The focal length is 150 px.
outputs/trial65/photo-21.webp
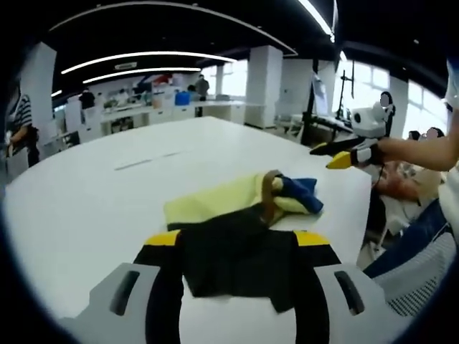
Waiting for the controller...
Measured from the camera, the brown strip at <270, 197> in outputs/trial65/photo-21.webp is 243 mm away.
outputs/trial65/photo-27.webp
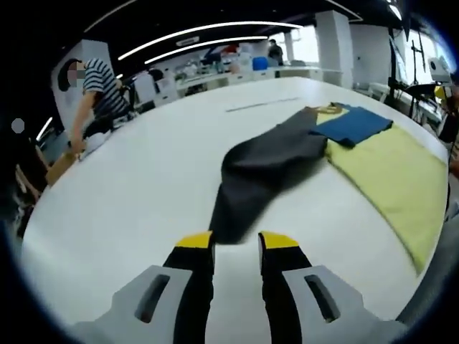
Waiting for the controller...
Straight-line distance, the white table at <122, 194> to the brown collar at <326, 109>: 533 mm.
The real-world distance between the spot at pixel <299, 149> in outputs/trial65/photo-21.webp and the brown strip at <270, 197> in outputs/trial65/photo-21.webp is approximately 433 mm.
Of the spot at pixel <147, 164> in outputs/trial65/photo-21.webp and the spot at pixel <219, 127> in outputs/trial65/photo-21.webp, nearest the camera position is the spot at pixel <147, 164> in outputs/trial65/photo-21.webp.
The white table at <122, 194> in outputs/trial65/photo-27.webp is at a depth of 223 mm.
